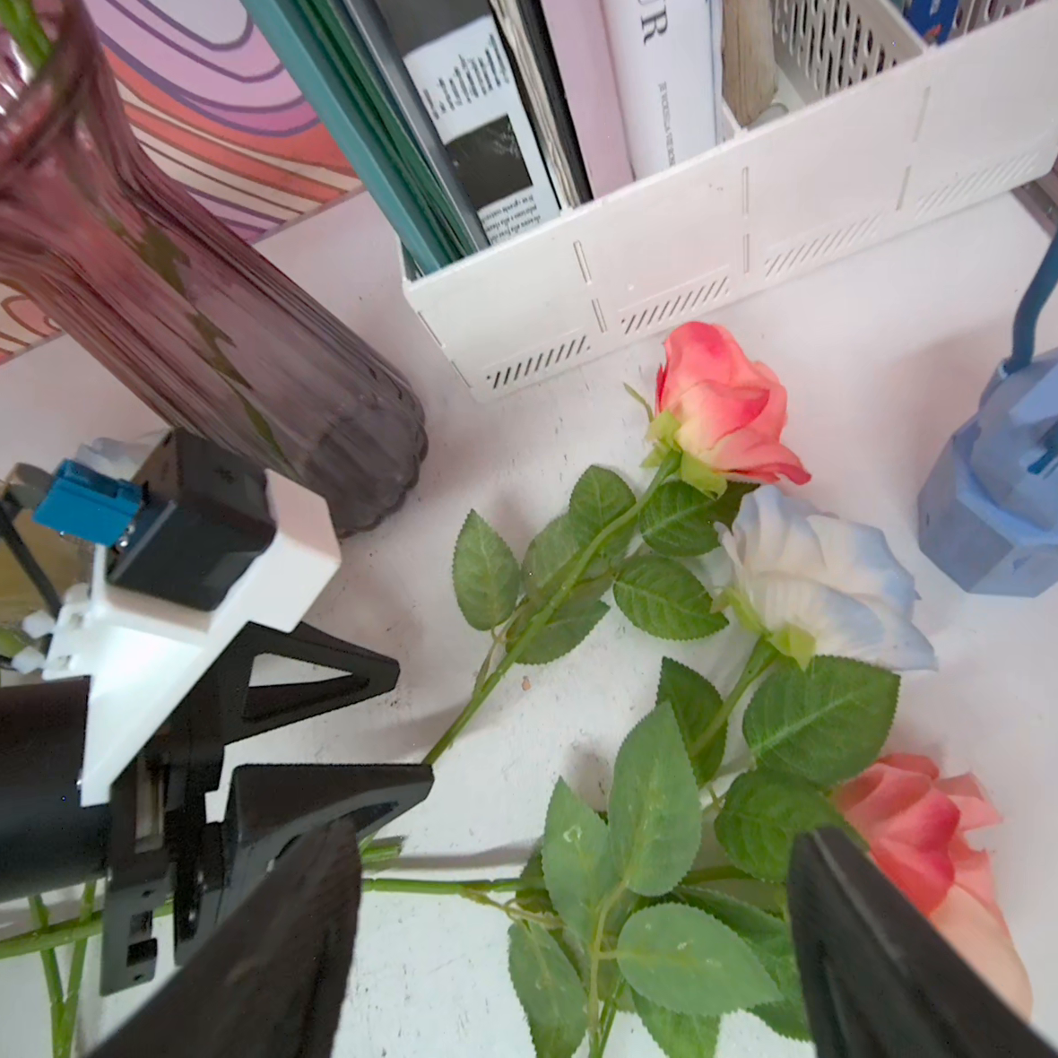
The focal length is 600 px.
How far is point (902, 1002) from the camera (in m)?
0.067
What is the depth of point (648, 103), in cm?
26.8
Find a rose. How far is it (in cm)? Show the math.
Location: (820, 593)
Endpoints: (804, 662), (859, 524)
Apparent size = sqrt((859 - 804)**2 + (662 - 524)**2) = 149 px
Real size ~ 5.1 cm
Distance = focal length * real size / apparent size = 600 * 5.1 / 149 = 20.5 cm
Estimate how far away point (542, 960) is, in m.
0.237
